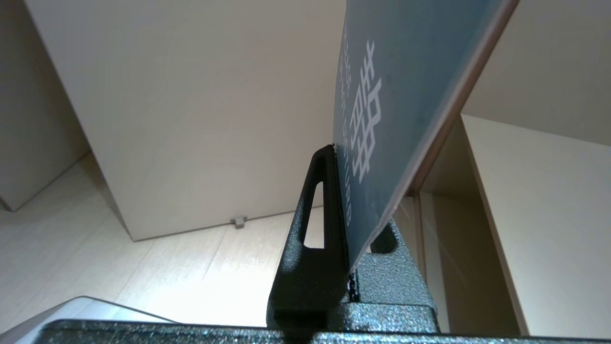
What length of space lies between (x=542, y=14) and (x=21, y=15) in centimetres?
134.5

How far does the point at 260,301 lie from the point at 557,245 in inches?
27.32

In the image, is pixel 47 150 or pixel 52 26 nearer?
pixel 52 26

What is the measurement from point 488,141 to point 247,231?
2.429 feet

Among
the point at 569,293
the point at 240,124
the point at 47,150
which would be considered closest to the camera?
the point at 569,293

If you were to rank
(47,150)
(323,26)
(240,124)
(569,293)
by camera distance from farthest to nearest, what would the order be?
(47,150), (240,124), (323,26), (569,293)

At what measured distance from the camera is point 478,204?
3.463 feet

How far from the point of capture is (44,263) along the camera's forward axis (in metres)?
0.873

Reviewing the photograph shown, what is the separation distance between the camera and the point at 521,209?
62.3 cm

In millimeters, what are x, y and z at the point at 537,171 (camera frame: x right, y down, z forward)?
(540, -6, 715)

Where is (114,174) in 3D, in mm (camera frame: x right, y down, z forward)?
(-470, 1, 745)

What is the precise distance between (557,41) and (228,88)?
0.758m

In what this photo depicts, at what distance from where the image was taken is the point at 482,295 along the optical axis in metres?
0.862

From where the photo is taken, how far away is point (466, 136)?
78.9 cm

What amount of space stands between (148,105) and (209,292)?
0.522 metres

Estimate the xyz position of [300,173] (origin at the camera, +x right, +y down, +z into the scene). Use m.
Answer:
(-0.021, -0.002, 0.941)

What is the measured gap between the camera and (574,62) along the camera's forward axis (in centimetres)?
71.5

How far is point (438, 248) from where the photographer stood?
0.944m

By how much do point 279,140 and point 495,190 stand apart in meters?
0.524

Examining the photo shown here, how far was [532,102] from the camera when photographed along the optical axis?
0.802m

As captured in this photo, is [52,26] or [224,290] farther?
[224,290]

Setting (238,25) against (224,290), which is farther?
(224,290)

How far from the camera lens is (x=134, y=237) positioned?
0.921 metres
